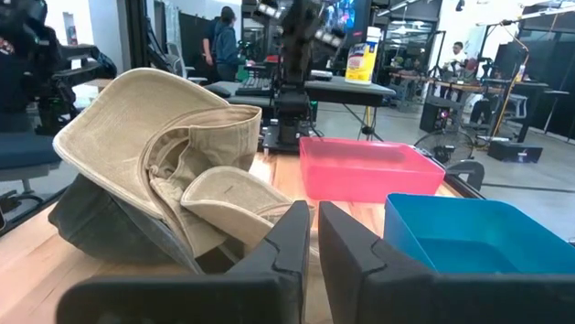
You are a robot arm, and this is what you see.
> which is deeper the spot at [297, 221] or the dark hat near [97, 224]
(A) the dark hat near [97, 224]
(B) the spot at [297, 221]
A
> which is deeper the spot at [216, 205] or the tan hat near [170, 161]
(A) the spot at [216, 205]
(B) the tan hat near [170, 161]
B
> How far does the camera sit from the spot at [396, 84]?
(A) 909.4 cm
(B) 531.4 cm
B
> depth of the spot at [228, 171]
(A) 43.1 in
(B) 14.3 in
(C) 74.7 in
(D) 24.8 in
B
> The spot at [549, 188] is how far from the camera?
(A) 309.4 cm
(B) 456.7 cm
A
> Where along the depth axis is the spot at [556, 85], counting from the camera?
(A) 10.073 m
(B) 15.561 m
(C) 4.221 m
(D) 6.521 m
C
